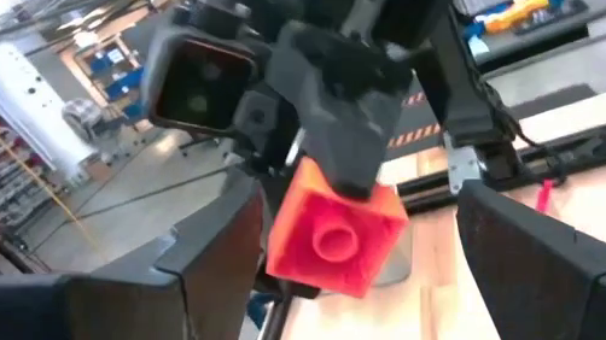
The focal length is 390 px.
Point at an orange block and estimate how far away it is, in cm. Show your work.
Location: (334, 234)
Endpoints: (279, 212), (389, 252)
Size in pixels = sqrt((389 - 279)^2 + (252 - 212)^2) = 117 px
Actual size: about 3.3 cm
Depth = focal length * actual size / size in pixels = 390 * 3.3 / 117 = 11.0 cm
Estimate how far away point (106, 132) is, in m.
5.279
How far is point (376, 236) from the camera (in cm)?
10.8
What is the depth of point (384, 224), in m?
0.106
